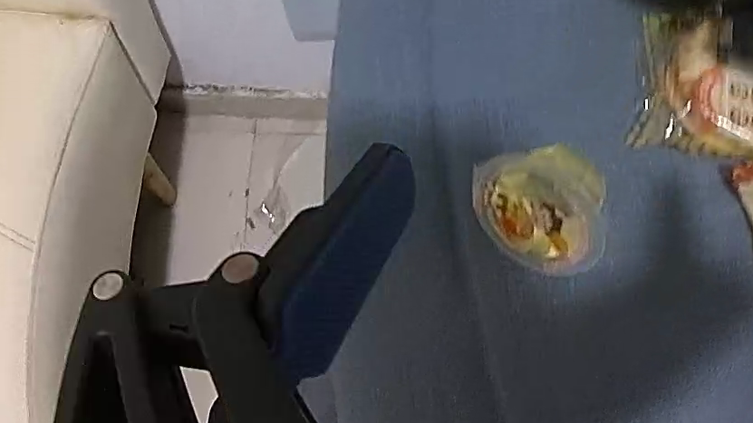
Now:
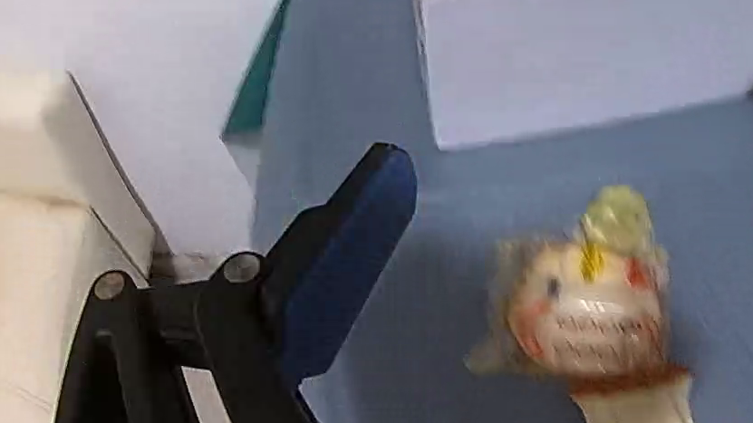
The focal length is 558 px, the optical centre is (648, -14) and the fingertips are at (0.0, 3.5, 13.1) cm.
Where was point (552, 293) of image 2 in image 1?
[721, 62]
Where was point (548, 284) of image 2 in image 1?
[716, 53]
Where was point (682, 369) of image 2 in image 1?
out of view
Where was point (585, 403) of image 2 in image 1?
[749, 192]
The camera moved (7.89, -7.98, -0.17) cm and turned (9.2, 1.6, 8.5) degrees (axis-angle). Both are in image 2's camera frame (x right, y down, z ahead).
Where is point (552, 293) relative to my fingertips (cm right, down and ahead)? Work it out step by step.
Same point in image 1: (721, 62)
Lens distortion: too large to triangulate
Depth by eye ≈ 23.6 cm
Right of the camera ≈ -4.6 cm
Down from the camera ≈ 14.7 cm
From the fingertips = (right, down, depth) - fingertips = (-4.6, 14.7, 23.6) - (0.0, 3.5, 13.1) = (-4.6, 11.2, 10.5) cm
If I closed now, would that point be between the fingertips? no
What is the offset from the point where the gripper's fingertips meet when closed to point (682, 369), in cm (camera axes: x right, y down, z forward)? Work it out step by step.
Same point in image 1: out of view, so can't triangulate
Depth by eye ≈ 21.6 cm
Right of the camera ≈ 1.6 cm
Down from the camera ≈ 17.9 cm
From the fingertips = (right, down, depth) - fingertips = (1.6, 17.9, 21.6) - (0.0, 3.5, 13.1) = (1.6, 14.4, 8.5) cm
If I closed now, would that point be between the fingertips? no
